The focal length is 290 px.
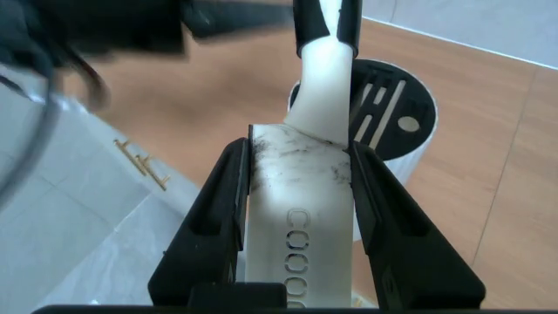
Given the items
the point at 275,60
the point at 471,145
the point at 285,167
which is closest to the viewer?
the point at 285,167

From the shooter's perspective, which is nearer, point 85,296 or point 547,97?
point 547,97

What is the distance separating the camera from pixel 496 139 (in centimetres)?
49.3

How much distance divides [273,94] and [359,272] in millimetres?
401

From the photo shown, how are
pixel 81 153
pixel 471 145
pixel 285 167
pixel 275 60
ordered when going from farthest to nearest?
pixel 81 153 > pixel 275 60 > pixel 471 145 > pixel 285 167

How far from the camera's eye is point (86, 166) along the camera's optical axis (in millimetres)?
1006

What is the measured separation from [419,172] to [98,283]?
52.02 inches

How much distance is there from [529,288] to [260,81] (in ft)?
1.898

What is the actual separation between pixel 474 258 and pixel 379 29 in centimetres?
54.8

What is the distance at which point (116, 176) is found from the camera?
3.668ft

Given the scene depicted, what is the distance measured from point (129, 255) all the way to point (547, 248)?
1.366 metres

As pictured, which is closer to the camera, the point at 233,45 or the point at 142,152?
the point at 142,152

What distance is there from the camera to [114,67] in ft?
2.481

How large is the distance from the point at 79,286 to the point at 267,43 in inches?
49.02

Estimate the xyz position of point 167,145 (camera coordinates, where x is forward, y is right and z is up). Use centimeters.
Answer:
(56.1, -22.1, 2.5)

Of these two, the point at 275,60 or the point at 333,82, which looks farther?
the point at 275,60

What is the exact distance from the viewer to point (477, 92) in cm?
56.7

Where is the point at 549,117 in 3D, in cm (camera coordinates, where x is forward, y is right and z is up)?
(51.1, 49.7, 7.5)

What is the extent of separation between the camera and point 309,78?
135mm

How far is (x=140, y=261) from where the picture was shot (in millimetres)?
1218

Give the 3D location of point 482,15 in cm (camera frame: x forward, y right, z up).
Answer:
(53.6, 39.3, 27.5)

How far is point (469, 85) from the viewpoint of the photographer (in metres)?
0.581

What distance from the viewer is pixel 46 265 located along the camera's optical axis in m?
1.057
